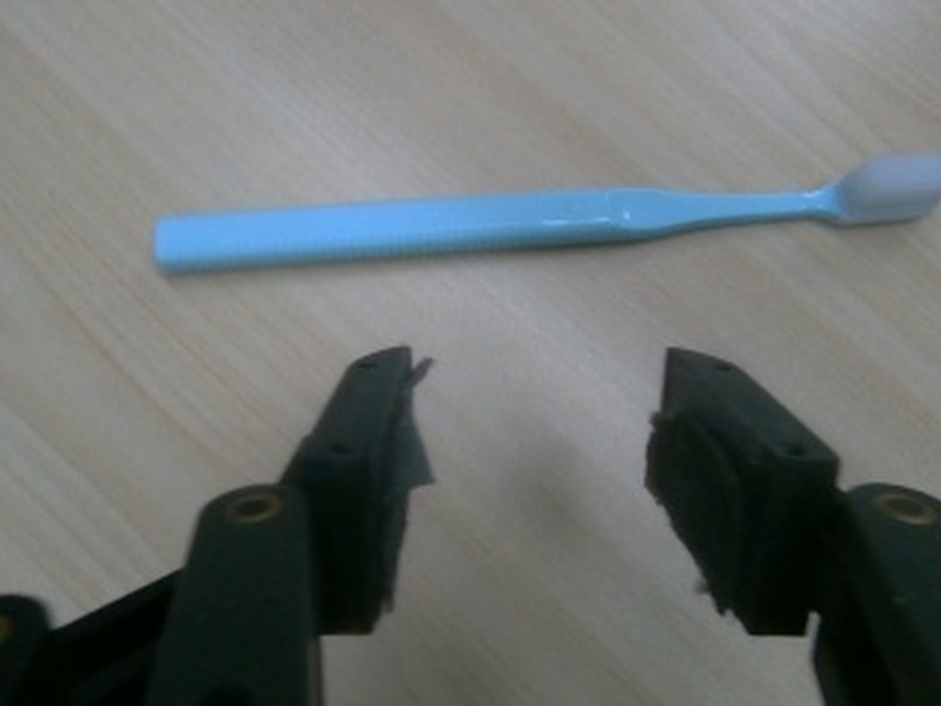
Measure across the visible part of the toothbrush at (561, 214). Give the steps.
True size ≈ 1.3 cm
Edges: (560, 191), (564, 244)
Apparent size = √((564 - 560)² + (244 - 191)²) = 53 px
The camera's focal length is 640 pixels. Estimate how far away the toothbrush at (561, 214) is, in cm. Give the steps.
Depth = focal length · true size / apparent size = 640 · 1.3 / 53 = 15.7 cm
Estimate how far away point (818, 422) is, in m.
0.15
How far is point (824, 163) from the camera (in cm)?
16.8
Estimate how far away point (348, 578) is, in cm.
7.2
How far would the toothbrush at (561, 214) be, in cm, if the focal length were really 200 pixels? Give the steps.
Depth = focal length · true size / apparent size = 200 · 1.3 / 53 = 4.9 cm
